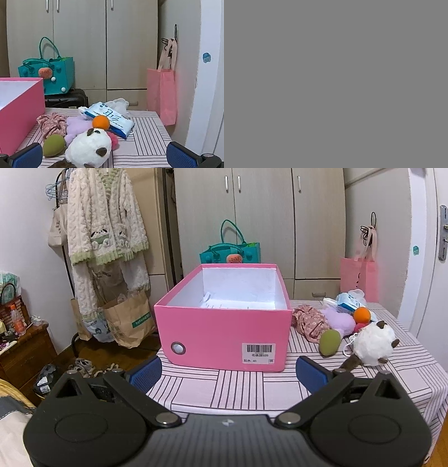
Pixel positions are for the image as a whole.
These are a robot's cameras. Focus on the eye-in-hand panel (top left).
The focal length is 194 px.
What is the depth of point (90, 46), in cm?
120.4
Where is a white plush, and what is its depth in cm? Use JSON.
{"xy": [89, 150], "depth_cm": 31.1}
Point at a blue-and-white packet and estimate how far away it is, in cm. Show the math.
Location: (112, 119)
Endpoints: (89, 106), (131, 131)
Size in pixels = sqrt((131 - 89)**2 + (131 - 106)**2) = 49 px
True size ~ 11.8 cm
Depth = focal length * true size / size in pixels = 194 * 11.8 / 49 = 46.7 cm
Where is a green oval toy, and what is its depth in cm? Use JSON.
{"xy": [53, 147], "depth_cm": 37.1}
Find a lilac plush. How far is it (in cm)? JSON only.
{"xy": [77, 125], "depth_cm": 44.2}
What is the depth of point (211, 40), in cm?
58.7
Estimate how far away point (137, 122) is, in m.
0.529
